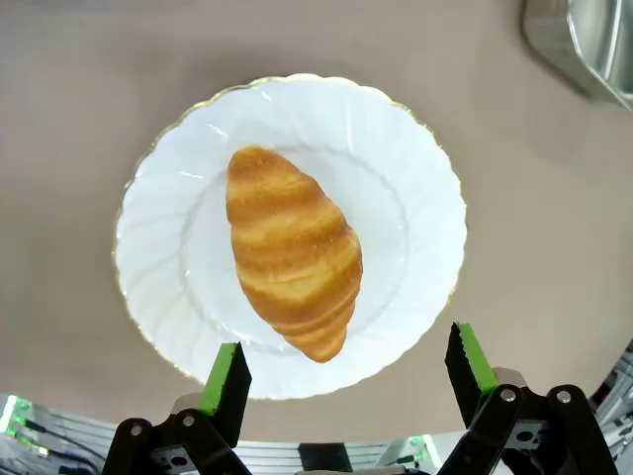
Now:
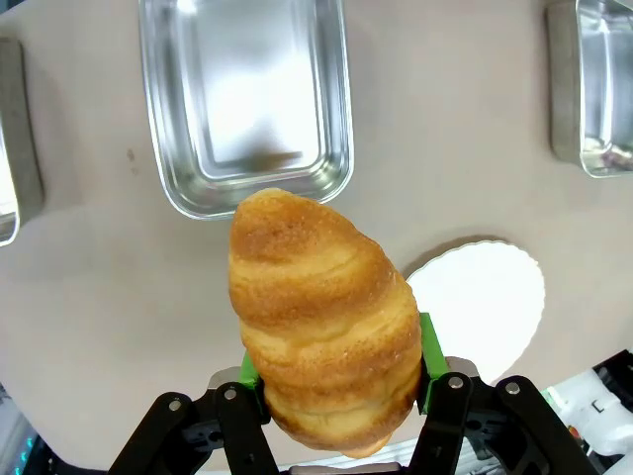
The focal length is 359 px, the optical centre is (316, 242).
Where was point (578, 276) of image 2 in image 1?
[515, 270]
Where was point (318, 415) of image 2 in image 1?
moved
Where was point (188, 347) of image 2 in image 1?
out of view
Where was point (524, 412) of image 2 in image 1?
on the gripper
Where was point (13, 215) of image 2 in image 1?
out of view
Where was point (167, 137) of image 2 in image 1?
out of view
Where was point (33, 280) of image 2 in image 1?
out of view
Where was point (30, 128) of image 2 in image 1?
out of view
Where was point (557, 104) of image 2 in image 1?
out of view
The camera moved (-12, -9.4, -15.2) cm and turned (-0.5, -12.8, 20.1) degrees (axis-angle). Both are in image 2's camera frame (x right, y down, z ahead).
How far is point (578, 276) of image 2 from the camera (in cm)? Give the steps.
Same point in image 1: (515, 270)
Lens distortion: too large to triangulate
Estimated depth ≈ 38.4 cm
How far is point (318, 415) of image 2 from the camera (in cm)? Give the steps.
Same point in image 1: it moved, so can't triangulate
Estimated depth ≈ 10.0 cm
